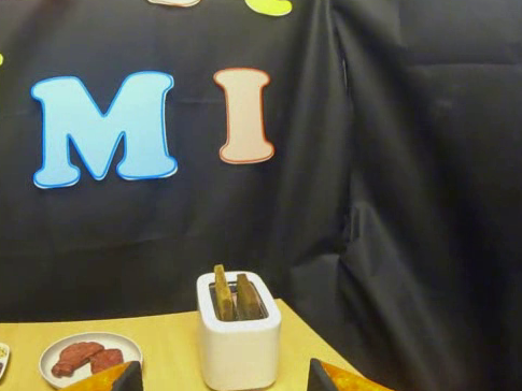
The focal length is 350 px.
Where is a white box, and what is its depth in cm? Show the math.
Location: (238, 345)
Edge pixels: (199, 330), (280, 325)
Span in pixels = √((280 − 199)² + (330 − 325)²) = 81 px
Physical span ≈ 11.9 cm
Distance = focal length × physical span ÷ span in pixels = 350 × 11.9 ÷ 81 = 51.4 cm
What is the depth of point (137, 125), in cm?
82.1
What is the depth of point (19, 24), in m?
0.630
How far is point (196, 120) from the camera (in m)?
0.886
